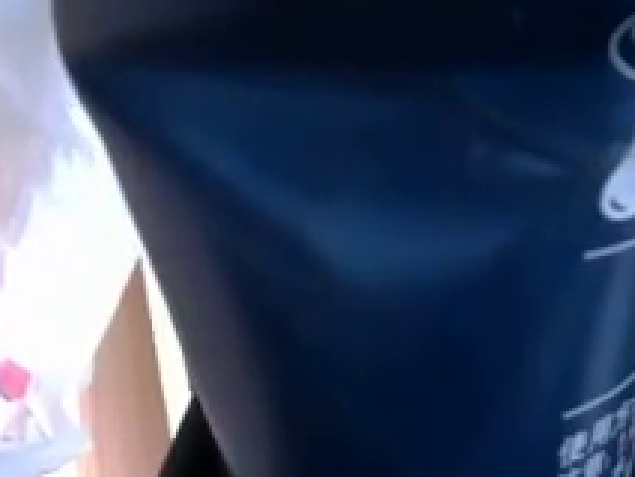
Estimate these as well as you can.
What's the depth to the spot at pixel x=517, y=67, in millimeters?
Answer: 49 mm
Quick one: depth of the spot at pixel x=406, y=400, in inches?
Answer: 2.3 in
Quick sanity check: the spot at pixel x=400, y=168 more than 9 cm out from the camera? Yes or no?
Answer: no
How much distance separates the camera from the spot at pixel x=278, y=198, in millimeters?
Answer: 53 mm
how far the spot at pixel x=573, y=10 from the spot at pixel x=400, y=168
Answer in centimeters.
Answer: 1.2 cm
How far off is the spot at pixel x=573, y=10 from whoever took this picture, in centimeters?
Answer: 4.9 cm
